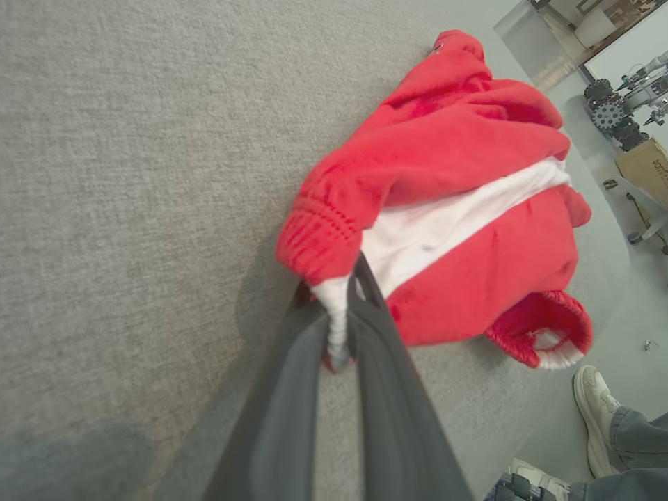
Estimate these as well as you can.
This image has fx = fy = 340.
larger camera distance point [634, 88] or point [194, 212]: point [634, 88]
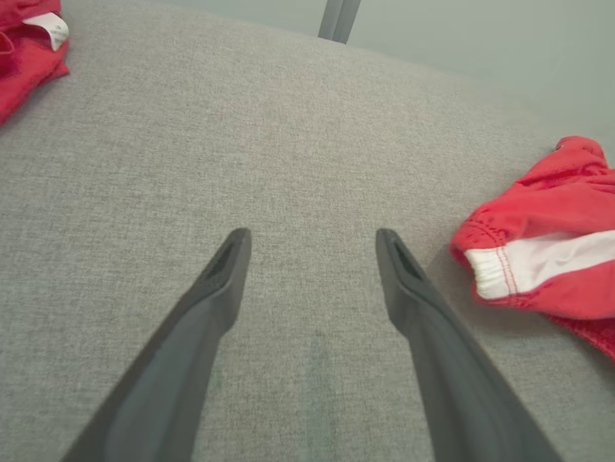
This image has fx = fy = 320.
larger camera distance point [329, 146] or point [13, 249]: point [329, 146]
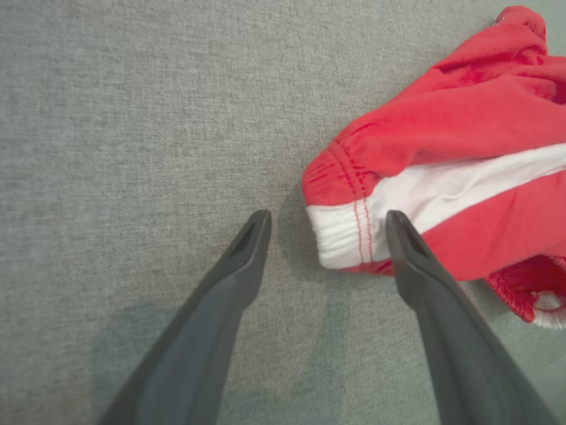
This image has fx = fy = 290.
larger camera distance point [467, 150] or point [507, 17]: point [507, 17]
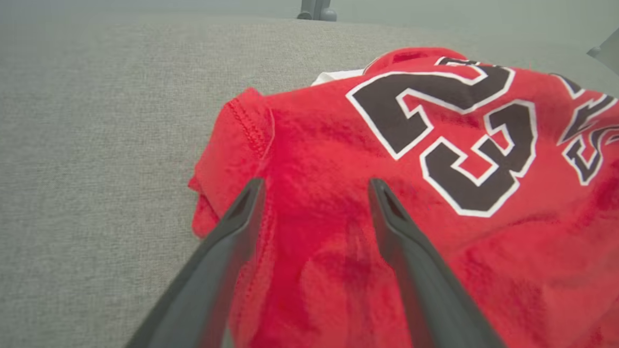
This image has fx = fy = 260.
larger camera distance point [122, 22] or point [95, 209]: point [122, 22]
